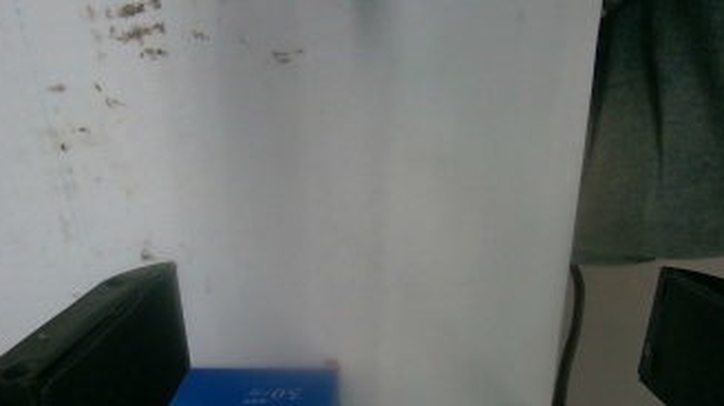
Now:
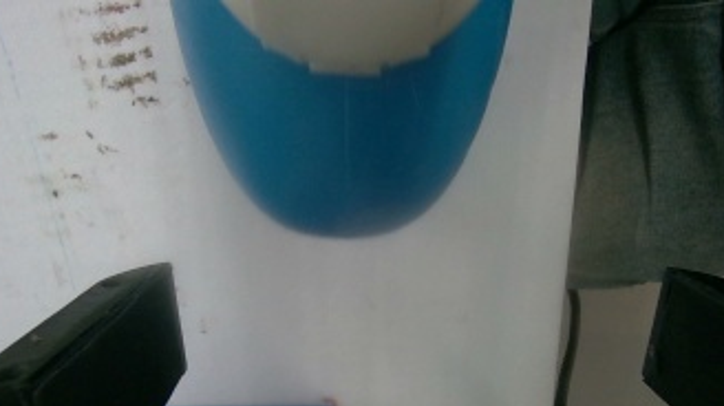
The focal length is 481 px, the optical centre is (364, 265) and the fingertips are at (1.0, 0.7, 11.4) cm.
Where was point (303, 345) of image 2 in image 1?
[307, 306]
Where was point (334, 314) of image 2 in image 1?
[338, 275]
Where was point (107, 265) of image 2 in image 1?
[114, 221]
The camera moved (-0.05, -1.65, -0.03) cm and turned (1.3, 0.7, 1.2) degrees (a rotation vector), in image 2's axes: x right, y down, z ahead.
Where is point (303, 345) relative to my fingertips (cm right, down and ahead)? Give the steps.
Match in image 1: (307, 306)
Lens distortion: small
With the camera's turn undone = (307, 306) rotated by (-1.3, -0.7, -1.2) degrees = (302, 318)
Disparity in y = 318 - 345 = -27 px
Pixels from centre = 318 - 265 = 53 px
Depth = (focal length × move down - pixels from centre × move ahead) / disparity = (481 × (-1.65) - 53 × (-0.03)) / (-27) = (-793.65 - (-1.59)) / (-27) = -792.06 / (-27) = 29.3 cm
Right of the camera = (x - centre x) × depth / focal length = (303 - 364) × 29.3 / 481 = -3.7 cm
Down from the camera = (y - centre y) × depth / focal length = (345 - 265) × 29.3 / 481 = 4.9 cm
From the fingertips = (right, down, depth) - fingertips = (-3.7, 4.9, 29.3) - (1.0, 0.7, 11.4) = (-4.7, 4.2, 17.9) cm
Would closing now pinch that exact spot? no
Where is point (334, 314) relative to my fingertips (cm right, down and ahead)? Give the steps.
Match in image 1: (338, 275)
Lens distortion: small
With the camera's turn undone = (338, 275) rotated by (-1.3, -0.7, -1.2) degrees = (332, 287)
Disparity in y = 287 - 314 = -27 px
Pixels from centre = 287 - 265 = 22 px
Depth = (focal length × move down - pixels from centre × move ahead) / disparity = (481 × (-1.65) - 22 × (-0.03)) / (-27) = (-793.65 - (-0.66)) / (-27) = -792.99 / (-27) = 29.4 cm
Right of the camera = (x - centre x) × depth / focal length = (334 - 364) × 29.4 / 481 = -1.8 cm
Down from the camera = (y - centre y) × depth / focal length = (314 - 265) × 29.4 / 481 = 3.0 cm
From the fingertips = (right, down, depth) - fingertips = (-1.8, 3.0, 29.4) - (1.0, 0.7, 11.4) = (-2.8, 2.3, 18.0) cm
Would closing now pinch that exact spot? no
